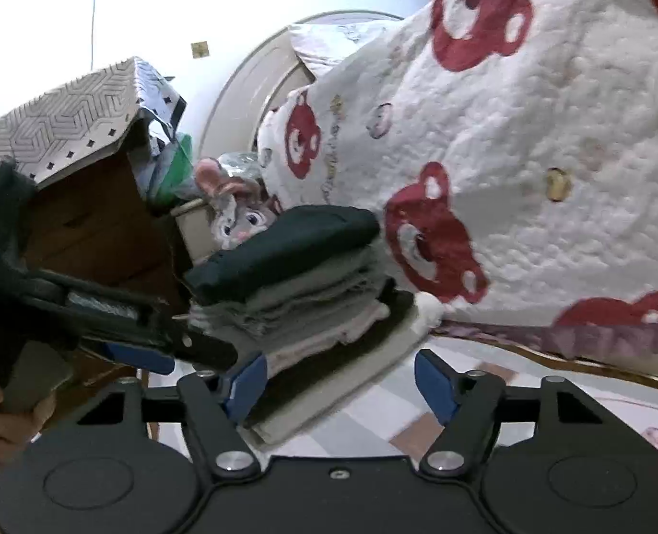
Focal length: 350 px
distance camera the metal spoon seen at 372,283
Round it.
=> This image doesn't seem to have a metal spoon in it.
Point to a patterned cover, then give the depth in mm.
=> 71,124, 567 mm
